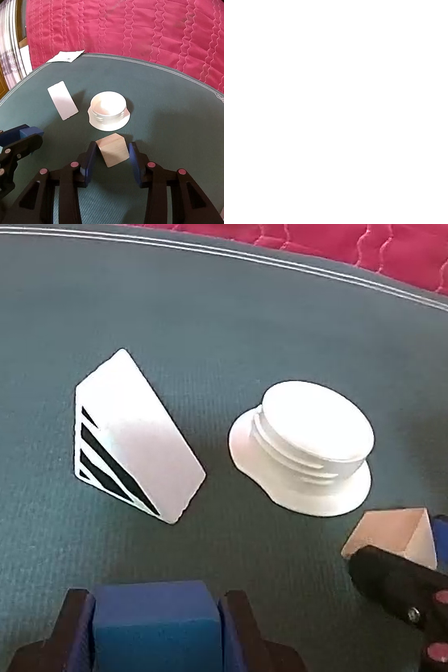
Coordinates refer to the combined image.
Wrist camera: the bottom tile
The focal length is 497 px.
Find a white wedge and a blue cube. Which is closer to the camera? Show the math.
White wedge: at (135, 436), depth ≈ 16.9 cm
Blue cube: at (155, 650), depth ≈ 11.0 cm
Depths: 11.0 < 16.9
Answer: blue cube
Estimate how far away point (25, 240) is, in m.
0.341
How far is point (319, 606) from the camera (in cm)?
16.3
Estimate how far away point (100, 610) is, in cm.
11.5
